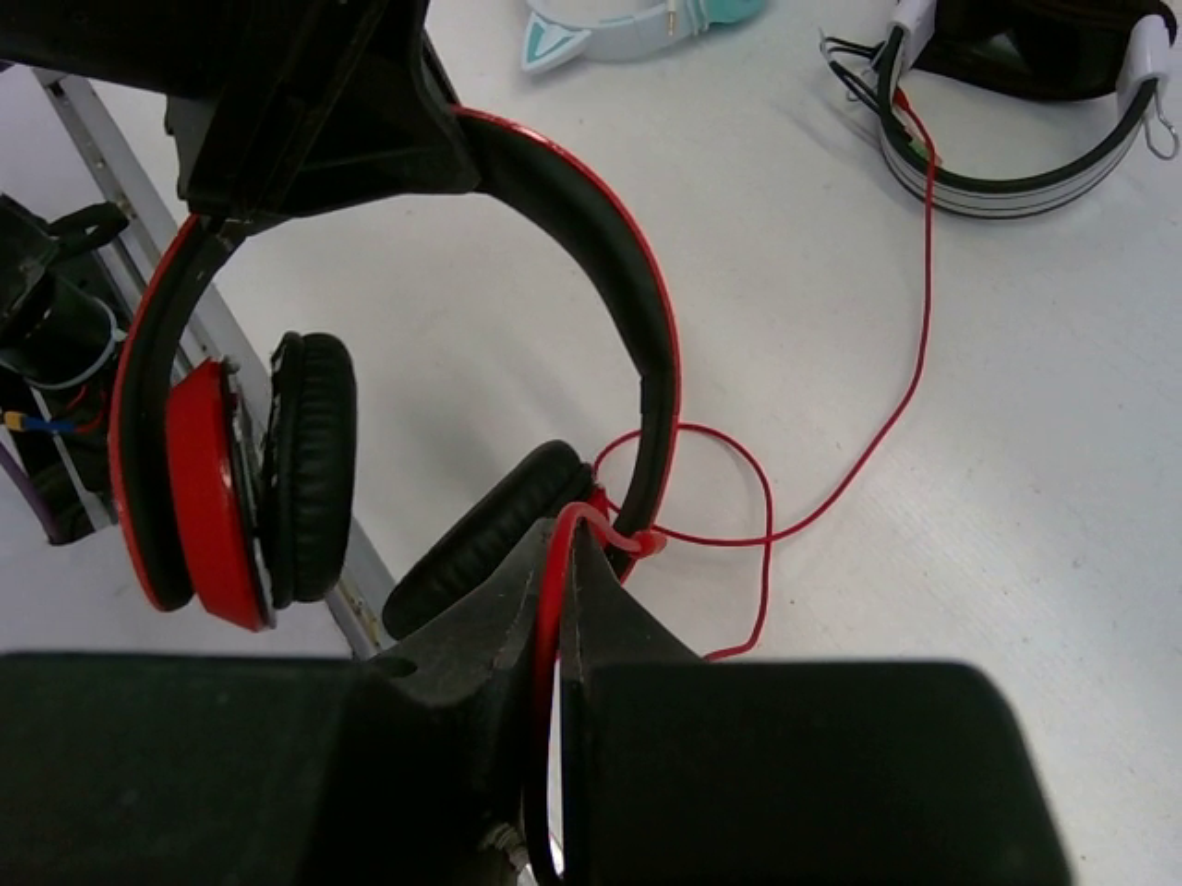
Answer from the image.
Operator: So how long's the black ear cup near <309, 453>? Measure in cm. Roughly is fine. Leave out the unit.
Robot: 8
Operator: Next, the distance between the black ear cup near <309, 453> and the red ear cup near <207, 460>. Measure in cm. Roughly is fine. Leave out the unit.
Robot: 3
Operator: How far away does the red ear cup near <207, 460> sit from the point where this was shot? Measure in cm. Roughly is fine. Leave out the unit.
Robot: 19
